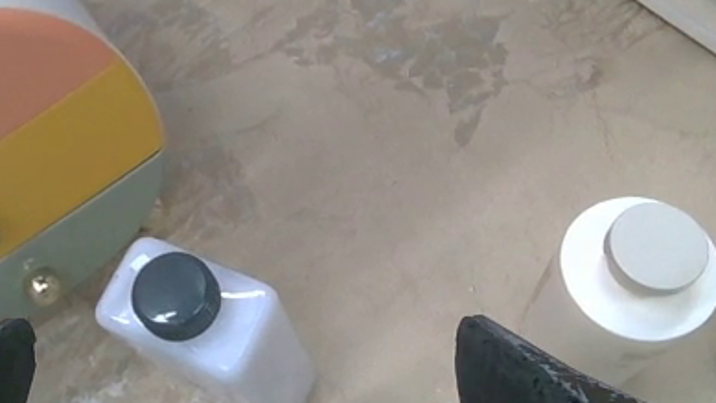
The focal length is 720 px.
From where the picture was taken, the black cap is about 29.1cm away.
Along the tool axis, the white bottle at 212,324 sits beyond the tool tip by 8.8cm.
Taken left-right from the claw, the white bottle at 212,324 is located 2.0cm to the left.
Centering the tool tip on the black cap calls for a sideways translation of 3.4cm to the left.
